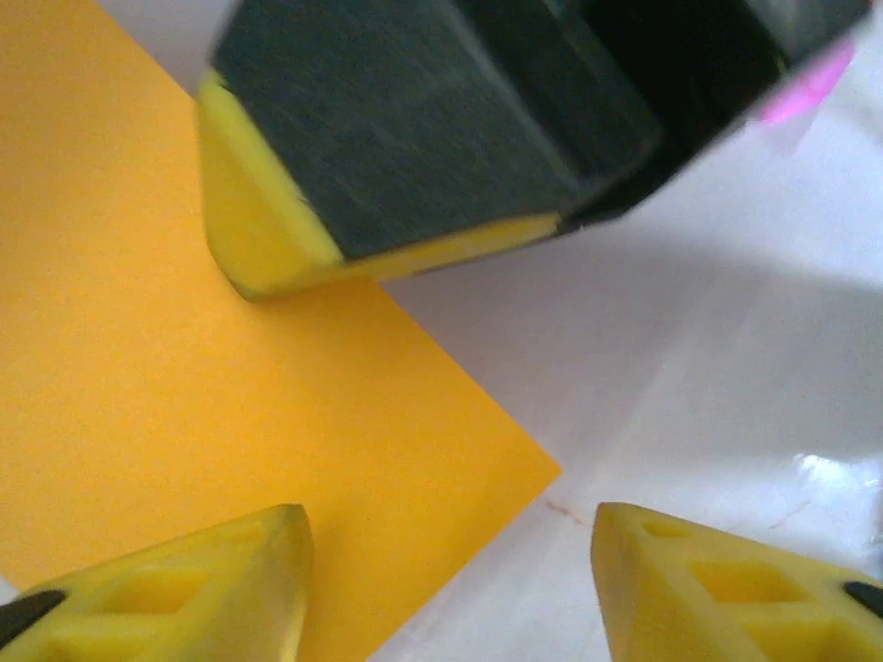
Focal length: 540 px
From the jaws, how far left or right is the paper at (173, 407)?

Should be 5.4 cm to the left.

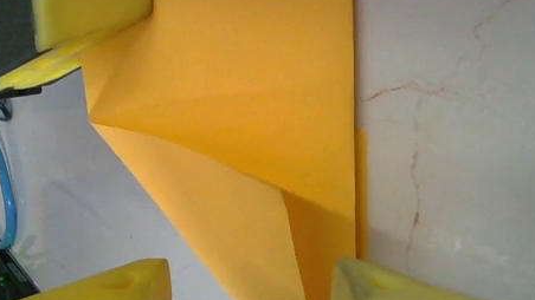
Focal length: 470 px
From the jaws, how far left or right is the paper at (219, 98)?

Should be 1.1 cm to the left.

